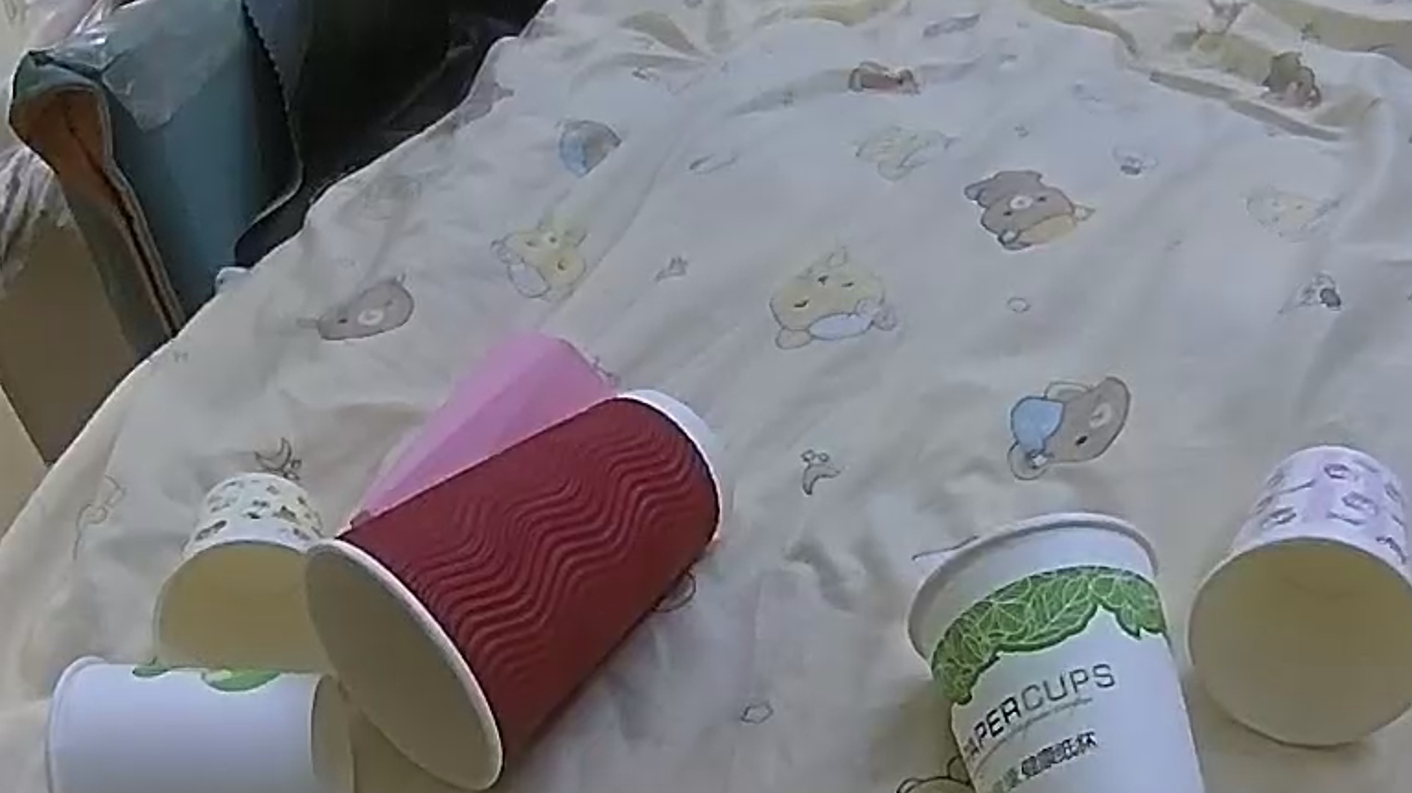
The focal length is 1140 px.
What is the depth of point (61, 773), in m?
0.269
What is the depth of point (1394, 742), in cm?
29.8
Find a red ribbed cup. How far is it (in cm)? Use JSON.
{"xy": [468, 608], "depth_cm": 29.8}
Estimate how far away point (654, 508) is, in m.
0.357
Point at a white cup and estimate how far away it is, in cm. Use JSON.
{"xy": [1041, 624], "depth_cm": 27.8}
